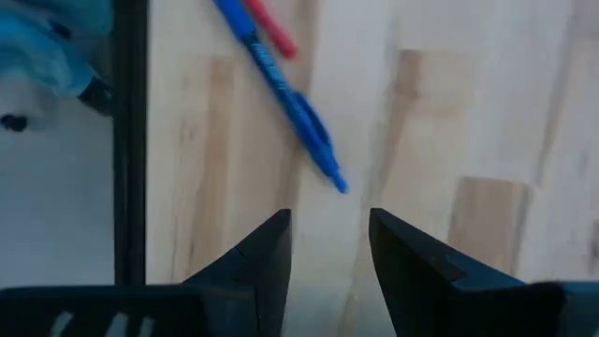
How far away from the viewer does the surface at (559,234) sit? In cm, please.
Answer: 16.7
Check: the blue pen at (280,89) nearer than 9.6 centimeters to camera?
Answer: No
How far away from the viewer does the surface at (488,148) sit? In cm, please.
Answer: 16.1
